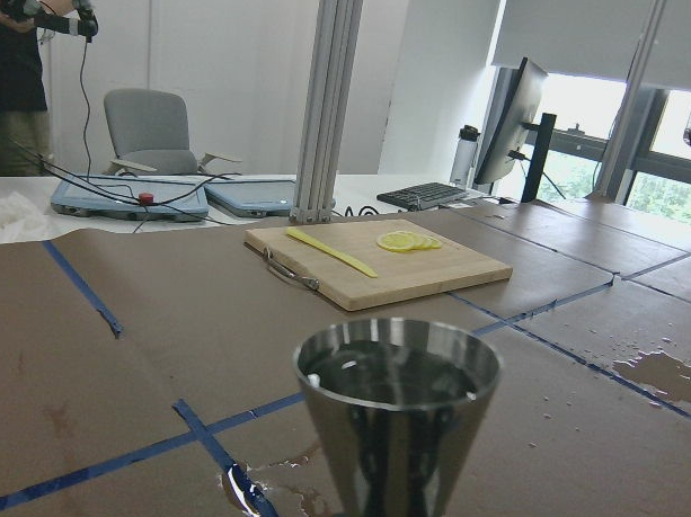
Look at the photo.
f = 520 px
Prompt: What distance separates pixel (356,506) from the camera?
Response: 18.0 centimetres

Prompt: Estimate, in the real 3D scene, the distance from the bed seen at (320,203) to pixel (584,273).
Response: bed not found

